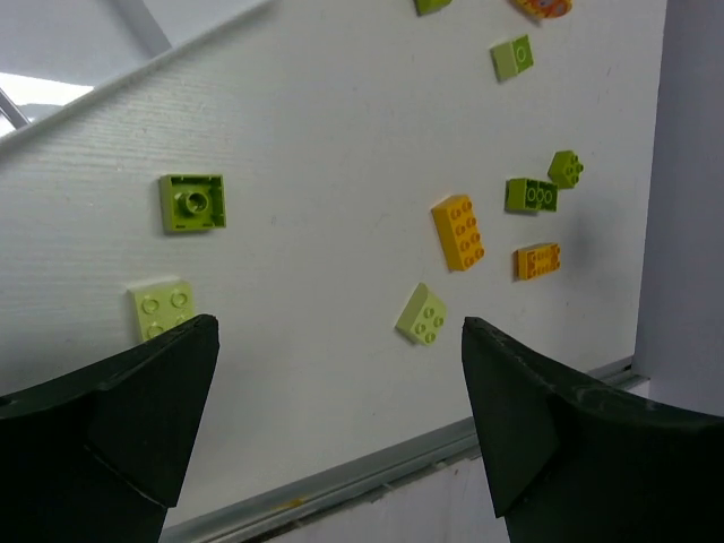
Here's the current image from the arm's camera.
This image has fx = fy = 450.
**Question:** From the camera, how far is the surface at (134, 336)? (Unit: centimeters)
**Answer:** 26.4 cm.

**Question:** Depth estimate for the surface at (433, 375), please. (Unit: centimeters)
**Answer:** 43.1 cm.

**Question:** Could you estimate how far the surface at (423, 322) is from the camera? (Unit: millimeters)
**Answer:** 382 mm.

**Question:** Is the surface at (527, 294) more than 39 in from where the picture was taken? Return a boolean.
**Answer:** False

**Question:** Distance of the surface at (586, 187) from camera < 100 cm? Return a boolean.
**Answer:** True

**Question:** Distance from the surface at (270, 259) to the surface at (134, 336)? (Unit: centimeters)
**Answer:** 10.0 cm.

